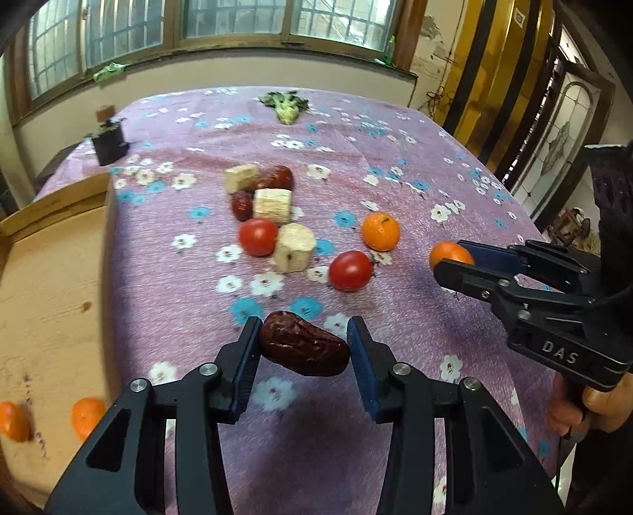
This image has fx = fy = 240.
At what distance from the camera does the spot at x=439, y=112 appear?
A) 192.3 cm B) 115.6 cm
B)

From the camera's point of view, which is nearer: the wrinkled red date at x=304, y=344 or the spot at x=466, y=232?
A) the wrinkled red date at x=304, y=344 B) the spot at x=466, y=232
A)

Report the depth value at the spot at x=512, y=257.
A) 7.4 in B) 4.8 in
B)

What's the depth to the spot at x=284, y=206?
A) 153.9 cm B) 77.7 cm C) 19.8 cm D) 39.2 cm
C)

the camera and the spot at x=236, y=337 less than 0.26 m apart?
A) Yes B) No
A)

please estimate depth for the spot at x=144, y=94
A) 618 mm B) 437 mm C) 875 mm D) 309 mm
C)

